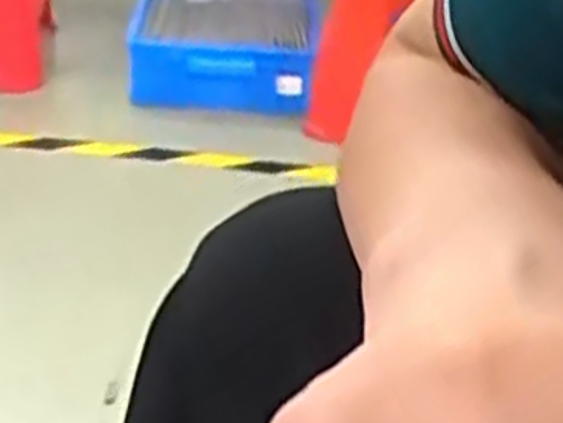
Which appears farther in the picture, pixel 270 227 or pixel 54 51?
pixel 54 51

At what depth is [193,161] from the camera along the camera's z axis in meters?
1.552

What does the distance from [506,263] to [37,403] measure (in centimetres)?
91.4

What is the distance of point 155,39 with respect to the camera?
64.33 inches

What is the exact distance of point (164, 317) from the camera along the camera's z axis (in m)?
0.420

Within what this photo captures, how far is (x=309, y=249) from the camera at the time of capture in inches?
17.01

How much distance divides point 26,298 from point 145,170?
25.7 centimetres

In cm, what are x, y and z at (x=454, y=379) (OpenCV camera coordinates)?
(2.7, 2.6, 16.4)

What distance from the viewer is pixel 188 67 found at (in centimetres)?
161.7

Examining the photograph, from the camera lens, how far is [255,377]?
0.452 meters

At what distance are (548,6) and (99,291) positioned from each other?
1.351 m

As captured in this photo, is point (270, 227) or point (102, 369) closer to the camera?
point (270, 227)

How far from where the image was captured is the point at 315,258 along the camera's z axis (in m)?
0.434

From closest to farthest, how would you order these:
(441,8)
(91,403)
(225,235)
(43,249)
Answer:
(441,8), (225,235), (91,403), (43,249)

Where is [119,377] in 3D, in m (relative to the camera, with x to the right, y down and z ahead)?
(-0.167, 0.171, 1.073)

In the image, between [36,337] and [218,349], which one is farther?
[36,337]

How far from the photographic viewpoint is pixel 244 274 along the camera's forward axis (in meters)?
0.429

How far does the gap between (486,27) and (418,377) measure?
21.1 centimetres

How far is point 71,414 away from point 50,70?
39.80 inches

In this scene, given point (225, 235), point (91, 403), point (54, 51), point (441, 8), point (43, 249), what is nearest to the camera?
point (441, 8)

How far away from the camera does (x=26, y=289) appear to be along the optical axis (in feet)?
4.868

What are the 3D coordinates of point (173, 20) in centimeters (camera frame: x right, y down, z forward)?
(-17.8, -31.3, 171.2)
